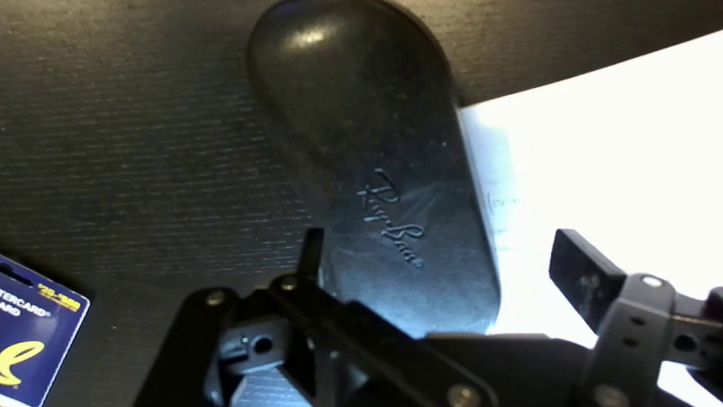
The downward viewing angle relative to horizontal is 68°.
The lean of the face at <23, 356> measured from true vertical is 87°.
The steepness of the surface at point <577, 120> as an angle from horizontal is 2°.
